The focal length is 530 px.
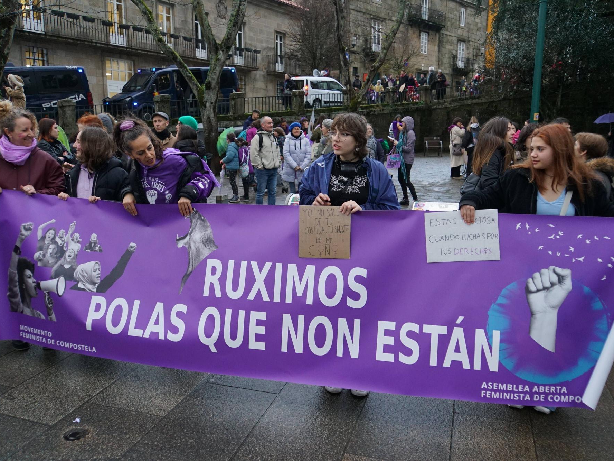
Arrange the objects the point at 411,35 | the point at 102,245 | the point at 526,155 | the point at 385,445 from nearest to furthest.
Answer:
the point at 385,445
the point at 102,245
the point at 526,155
the point at 411,35

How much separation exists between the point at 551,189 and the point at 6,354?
158 inches

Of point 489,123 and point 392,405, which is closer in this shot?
point 392,405

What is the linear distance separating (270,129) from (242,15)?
6158 millimetres

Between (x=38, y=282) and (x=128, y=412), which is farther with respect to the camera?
(x=38, y=282)

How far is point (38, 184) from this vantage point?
4275 millimetres

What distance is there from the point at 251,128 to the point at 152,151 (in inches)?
345

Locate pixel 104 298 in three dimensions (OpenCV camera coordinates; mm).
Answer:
(-1358, 459, 3621)

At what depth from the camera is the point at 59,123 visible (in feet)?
57.5

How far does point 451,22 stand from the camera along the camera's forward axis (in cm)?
4604

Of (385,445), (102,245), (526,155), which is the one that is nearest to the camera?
(385,445)

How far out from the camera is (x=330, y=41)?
114 ft

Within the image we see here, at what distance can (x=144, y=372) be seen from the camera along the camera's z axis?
376cm

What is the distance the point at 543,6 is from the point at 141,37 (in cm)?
2433

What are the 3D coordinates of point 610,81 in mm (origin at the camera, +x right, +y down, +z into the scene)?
(13300, -6551, 23176)

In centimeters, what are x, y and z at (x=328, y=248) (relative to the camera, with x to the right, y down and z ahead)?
(13, 10, 317)

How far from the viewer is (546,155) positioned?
3.01 metres

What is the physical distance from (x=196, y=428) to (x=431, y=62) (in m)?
45.7

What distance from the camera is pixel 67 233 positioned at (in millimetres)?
3850

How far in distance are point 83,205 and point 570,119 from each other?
24687mm

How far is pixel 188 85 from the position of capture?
71.4 ft

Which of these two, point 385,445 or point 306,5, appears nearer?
point 385,445

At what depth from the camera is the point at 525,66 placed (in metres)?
23.5
